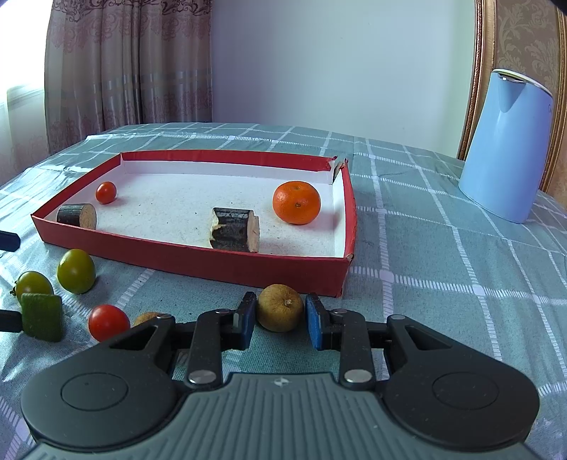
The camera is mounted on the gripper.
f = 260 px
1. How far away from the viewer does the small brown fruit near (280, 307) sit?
13.3cm
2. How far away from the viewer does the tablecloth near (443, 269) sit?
20.6cm
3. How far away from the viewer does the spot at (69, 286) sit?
14.9cm
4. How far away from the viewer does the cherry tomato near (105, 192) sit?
26.6cm
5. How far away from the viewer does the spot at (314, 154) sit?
44.2cm
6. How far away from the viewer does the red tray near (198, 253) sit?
17.0cm
